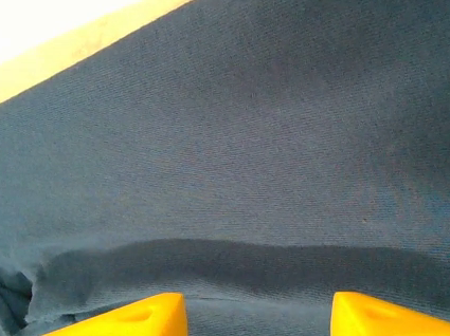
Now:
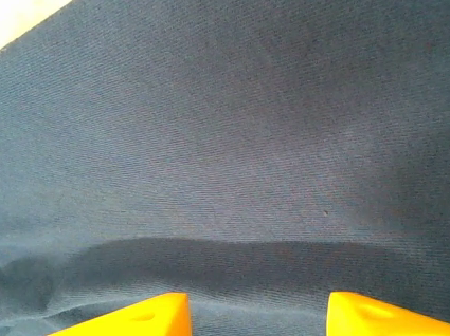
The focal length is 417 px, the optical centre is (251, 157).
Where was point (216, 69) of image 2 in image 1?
[273, 90]
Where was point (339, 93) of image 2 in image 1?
[385, 115]
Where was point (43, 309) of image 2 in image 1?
[83, 304]
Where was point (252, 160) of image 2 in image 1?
[299, 171]
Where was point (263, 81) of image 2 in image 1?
[315, 102]
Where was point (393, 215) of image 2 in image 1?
[427, 223]
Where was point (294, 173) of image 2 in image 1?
[338, 184]
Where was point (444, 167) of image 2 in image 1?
out of view
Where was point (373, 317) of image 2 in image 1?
on the gripper
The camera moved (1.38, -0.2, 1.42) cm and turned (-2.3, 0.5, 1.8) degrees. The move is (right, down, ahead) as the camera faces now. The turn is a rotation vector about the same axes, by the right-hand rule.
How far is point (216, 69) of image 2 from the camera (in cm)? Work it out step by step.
Same point in image 1: (273, 90)
Lens distortion: small
Corrected for the turn = (273, 90) rotated by (2.3, -0.5, -1.8) degrees = (267, 72)
Parallax in x = 267 − 216 = 51 px
Pixels from centre = 267 − 251 = 16 px
Depth = (focal length × move right − pixels from centre × move ahead) / parallax = (417 × 1.38 − 16 × 1.42) / 51 = (575.46 − 22.72) / 51 = 552.74 / 51 = 10.8 cm
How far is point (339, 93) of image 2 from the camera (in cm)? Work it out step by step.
Same point in image 1: (385, 115)
Lens distortion: small
Corrected for the turn = (385, 115) rotated by (2.3, -0.5, -1.8) degrees = (380, 94)
Parallax in x = 380 − 339 = 41 px
Pixels from centre = 380 − 251 = 129 px
Depth = (focal length × move right − pixels from centre × move ahead) / parallax = (417 × 1.38 − 129 × 1.42) / 41 = (575.46 − 183.18) / 41 = 392.28 / 41 = 9.6 cm
